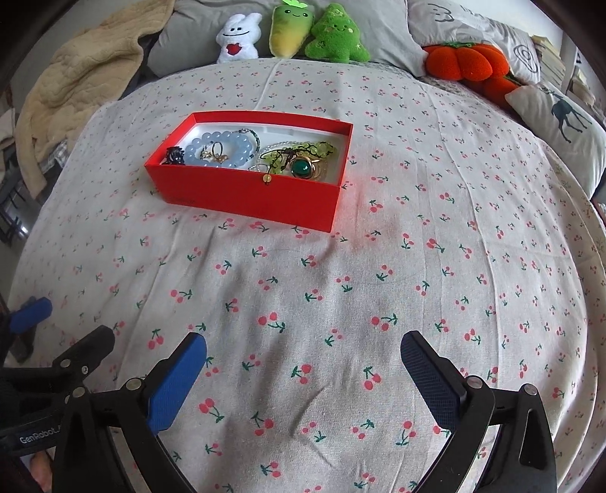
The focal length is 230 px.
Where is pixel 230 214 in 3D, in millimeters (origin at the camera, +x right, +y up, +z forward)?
(-67, 48, 202)

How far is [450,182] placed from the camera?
21.8cm

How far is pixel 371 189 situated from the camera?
21.7 centimetres

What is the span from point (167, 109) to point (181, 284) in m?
0.370

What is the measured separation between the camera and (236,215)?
20.2 cm

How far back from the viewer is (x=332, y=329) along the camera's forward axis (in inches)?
6.10

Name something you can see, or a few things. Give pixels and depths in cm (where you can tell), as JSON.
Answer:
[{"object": "small amber bead", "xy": [266, 177], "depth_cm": 15.0}, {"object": "white bunny", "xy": [238, 38]}, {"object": "open red cardboard box", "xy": [249, 193], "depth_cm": 17.3}, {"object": "orange pumpkin cushion", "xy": [459, 63]}, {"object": "yellow-green beaded strand", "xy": [303, 151]}, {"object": "pale blue beaded bracelet", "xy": [224, 146]}]

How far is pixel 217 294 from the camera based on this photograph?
0.166 m

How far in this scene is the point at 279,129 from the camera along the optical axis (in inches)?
7.85

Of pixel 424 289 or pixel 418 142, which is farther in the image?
pixel 418 142

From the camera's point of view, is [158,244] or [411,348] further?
[158,244]

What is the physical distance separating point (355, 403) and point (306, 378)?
0.034 metres

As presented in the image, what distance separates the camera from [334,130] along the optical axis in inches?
7.59

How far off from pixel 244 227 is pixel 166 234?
2.98 inches

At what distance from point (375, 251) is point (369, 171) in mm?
105

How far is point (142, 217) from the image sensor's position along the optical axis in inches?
7.62

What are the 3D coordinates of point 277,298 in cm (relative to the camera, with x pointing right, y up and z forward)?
(-1.9, -2.2, 16.3)

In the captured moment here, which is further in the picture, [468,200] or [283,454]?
[468,200]
